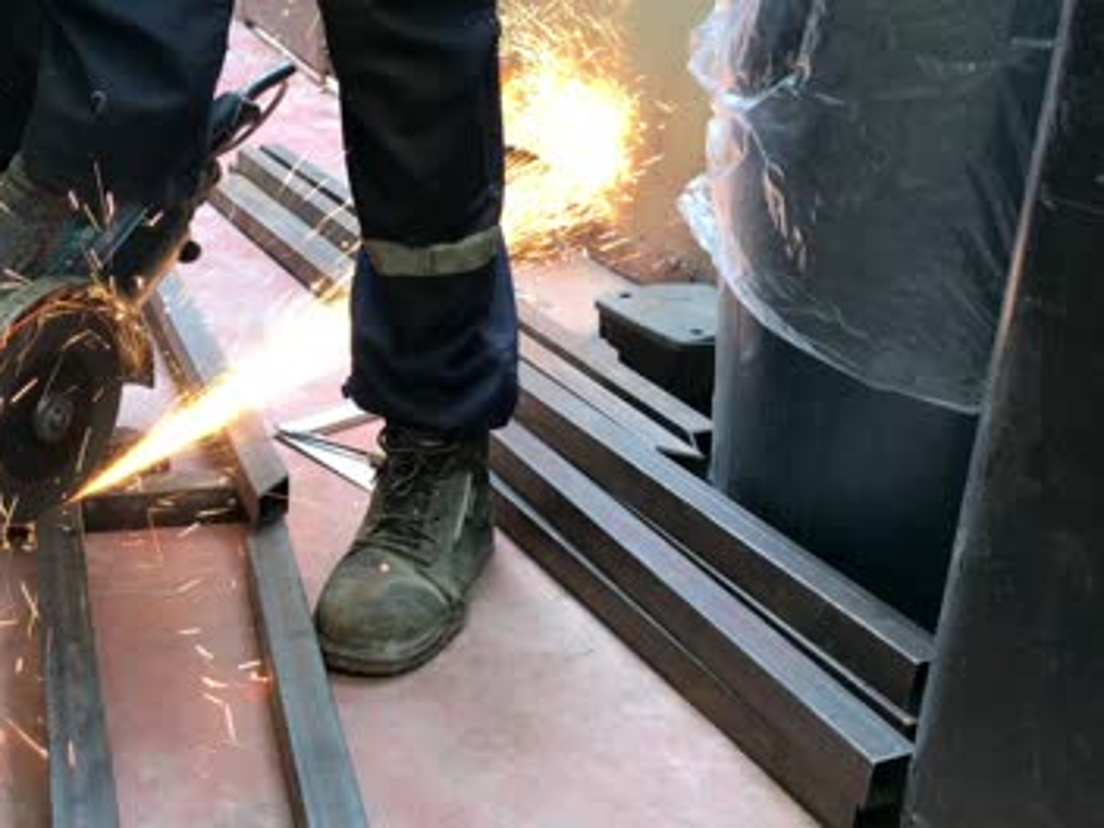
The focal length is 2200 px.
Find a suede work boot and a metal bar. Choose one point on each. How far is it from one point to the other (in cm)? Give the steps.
Suede work boot: at (409, 556), depth ≈ 244.9 cm
Metal bar: at (735, 544), depth ≈ 243.1 cm
Difference across the image ≈ 36.0 cm
Depth difference = 244.9 − 243.1 = 1.8 cm
Total distance = √(difference across the image² + depth difference²) = √(36.0² + 1.8²) = 36.0 cm
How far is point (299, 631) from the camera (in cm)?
236.3
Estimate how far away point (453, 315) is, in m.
2.416
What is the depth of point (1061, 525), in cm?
181.6
